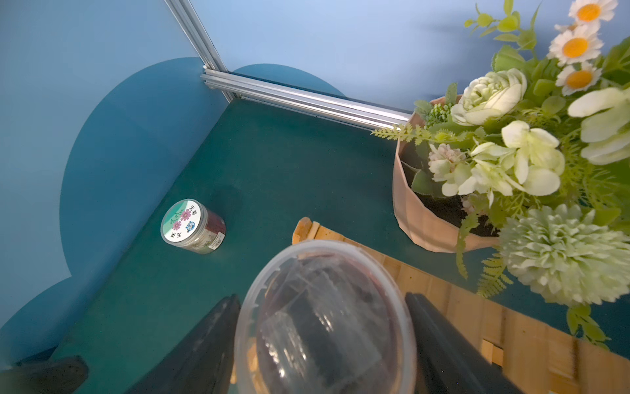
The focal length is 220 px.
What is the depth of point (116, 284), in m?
0.47
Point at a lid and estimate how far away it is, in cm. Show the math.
Position in the image: (325, 330)
Edges: (239, 317), (409, 317)
Size in the image = 409 - 239 = 170 px
Actual size ≈ 6.4 cm
Depth = focal length · actual size / size in the image = 220 · 6.4 / 170 = 8.3 cm
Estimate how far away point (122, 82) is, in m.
0.43
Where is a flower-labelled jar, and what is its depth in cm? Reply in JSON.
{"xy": [193, 227], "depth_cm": 40.1}
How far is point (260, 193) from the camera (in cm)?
50.9
